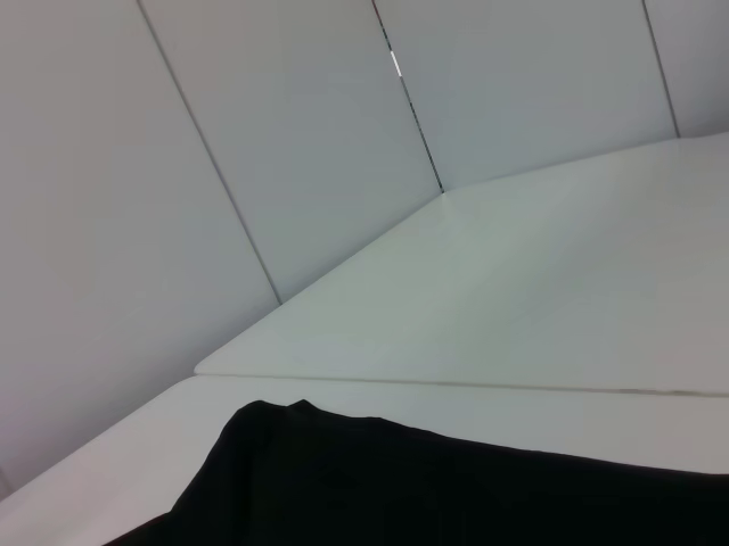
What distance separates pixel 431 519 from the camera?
38.7cm

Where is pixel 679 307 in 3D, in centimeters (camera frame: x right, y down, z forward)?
(22.2, 2.3, 50.2)

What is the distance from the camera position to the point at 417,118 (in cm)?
114.6

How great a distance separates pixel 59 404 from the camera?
2.528ft

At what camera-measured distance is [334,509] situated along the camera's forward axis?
42.9cm

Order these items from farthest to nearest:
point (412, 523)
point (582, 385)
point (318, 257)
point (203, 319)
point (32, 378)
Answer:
point (318, 257)
point (203, 319)
point (32, 378)
point (582, 385)
point (412, 523)

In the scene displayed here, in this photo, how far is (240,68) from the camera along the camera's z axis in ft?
3.075

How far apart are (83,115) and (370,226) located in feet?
1.454

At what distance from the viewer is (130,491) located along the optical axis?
580 millimetres

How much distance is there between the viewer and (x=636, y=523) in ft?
1.064

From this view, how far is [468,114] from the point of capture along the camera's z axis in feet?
3.553

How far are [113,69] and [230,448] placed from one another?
20.16 inches

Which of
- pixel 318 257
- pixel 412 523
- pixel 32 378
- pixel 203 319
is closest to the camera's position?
pixel 412 523

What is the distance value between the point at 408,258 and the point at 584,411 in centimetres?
49.6

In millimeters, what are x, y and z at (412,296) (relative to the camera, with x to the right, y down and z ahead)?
(47, 23, 761)

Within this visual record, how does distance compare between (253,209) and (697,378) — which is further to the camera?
(253,209)

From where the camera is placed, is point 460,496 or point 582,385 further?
point 582,385

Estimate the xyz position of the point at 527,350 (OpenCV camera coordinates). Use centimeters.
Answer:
(12.1, 5.8, 53.1)

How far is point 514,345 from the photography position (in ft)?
1.799

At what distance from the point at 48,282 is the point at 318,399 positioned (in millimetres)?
366

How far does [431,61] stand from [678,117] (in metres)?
0.374

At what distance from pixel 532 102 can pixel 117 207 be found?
0.591 metres

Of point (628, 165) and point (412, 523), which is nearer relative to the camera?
point (412, 523)
